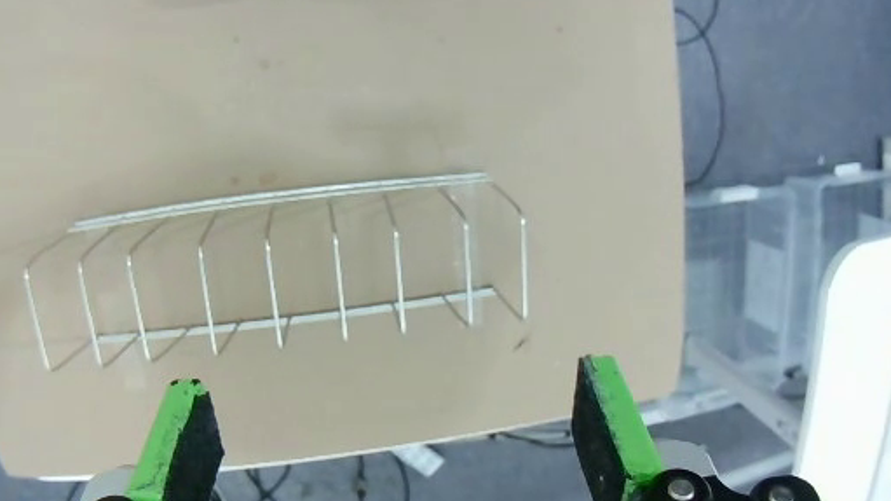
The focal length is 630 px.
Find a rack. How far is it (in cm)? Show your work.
Location: (457, 259)
Edges: (268, 193), (285, 346)
Apparent span = √((285 − 268)² + (346 − 193)²) = 154 px
Physical span ≈ 11.2 cm
Distance = focal length × physical span / apparent span = 630 × 11.2 / 154 = 45.8 cm
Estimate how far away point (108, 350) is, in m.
0.44
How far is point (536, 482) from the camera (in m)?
1.58
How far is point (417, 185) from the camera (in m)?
0.44
